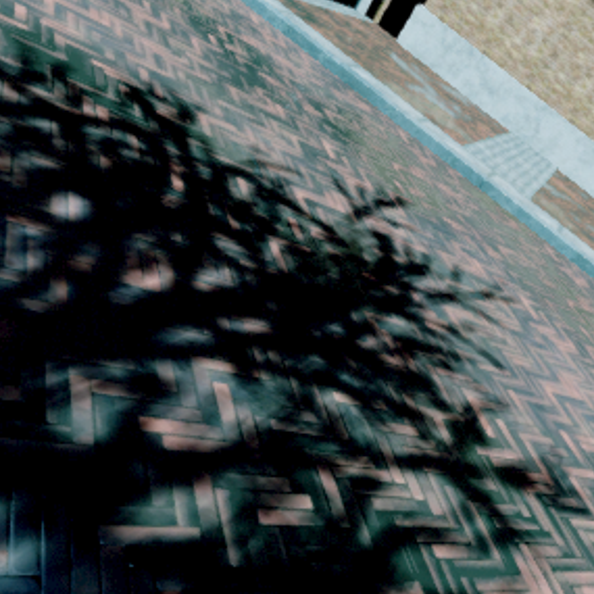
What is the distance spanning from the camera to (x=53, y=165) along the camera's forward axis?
395cm

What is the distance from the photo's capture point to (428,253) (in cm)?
594

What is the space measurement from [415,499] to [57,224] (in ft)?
7.18

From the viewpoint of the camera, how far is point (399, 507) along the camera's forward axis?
3018 mm

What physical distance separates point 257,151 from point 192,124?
547 millimetres

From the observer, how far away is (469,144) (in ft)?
33.7

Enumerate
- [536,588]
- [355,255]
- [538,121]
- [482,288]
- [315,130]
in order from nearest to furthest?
[536,588] < [355,255] < [482,288] < [315,130] < [538,121]

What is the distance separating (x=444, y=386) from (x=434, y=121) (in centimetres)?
698

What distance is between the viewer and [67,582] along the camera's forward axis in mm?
2069

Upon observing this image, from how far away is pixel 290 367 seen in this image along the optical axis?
11.5ft

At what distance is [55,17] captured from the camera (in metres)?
5.68

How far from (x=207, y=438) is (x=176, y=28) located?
545 centimetres

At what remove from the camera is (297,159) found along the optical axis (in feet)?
19.9

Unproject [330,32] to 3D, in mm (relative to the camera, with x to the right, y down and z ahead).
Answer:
(657, -4114, 11120)

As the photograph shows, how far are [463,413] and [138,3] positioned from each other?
533 centimetres

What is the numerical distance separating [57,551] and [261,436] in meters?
1.03

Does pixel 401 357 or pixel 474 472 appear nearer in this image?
pixel 474 472

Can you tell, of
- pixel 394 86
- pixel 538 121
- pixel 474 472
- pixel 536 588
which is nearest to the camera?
pixel 536 588

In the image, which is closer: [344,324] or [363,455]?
[363,455]

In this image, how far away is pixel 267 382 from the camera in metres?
3.31

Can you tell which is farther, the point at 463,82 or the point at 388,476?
the point at 463,82

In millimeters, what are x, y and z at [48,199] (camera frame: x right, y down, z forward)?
(-1181, -457, 3675)

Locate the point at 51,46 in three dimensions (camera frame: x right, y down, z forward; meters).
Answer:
(-1.61, -1.68, 5.20)
